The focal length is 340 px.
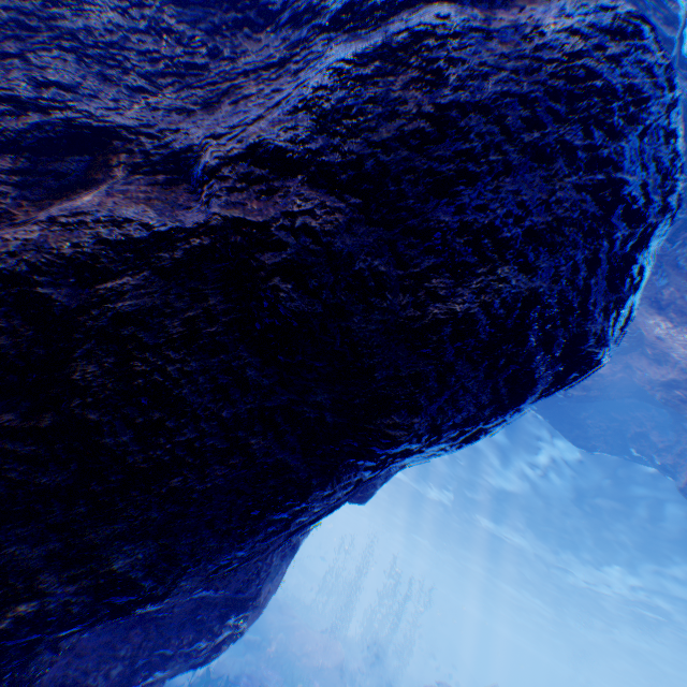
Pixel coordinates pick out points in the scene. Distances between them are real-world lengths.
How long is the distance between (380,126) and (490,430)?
181 cm

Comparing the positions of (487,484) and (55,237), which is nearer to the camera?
(55,237)

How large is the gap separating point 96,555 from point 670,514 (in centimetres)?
1884

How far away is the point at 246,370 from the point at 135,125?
5.65ft

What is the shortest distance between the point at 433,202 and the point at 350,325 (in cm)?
75

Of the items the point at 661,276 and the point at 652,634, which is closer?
the point at 661,276

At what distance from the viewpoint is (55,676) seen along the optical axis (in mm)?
2943

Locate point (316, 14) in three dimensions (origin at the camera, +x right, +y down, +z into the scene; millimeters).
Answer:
(-181, -2174, 2270)

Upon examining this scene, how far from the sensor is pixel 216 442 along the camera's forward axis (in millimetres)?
1706

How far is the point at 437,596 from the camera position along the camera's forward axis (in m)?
78.4

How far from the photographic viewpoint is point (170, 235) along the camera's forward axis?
1652 mm

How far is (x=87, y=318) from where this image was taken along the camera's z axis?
1.55 m

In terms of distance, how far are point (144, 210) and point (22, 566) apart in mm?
1755

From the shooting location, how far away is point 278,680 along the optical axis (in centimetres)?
1398

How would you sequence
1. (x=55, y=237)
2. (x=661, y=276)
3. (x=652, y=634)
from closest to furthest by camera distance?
(x=55, y=237) → (x=661, y=276) → (x=652, y=634)

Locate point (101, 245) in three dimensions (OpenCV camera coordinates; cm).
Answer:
(-114, -46, 162)

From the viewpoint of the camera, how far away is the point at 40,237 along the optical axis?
5.14 feet

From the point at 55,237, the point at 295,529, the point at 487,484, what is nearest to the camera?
the point at 55,237

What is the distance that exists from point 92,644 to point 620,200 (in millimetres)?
5247

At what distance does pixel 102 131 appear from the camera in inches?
79.7

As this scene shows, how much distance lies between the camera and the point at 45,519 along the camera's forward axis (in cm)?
156

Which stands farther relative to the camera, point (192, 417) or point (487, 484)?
point (487, 484)

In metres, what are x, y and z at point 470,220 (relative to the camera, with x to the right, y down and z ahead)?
(0.64, -0.62, 1.73)
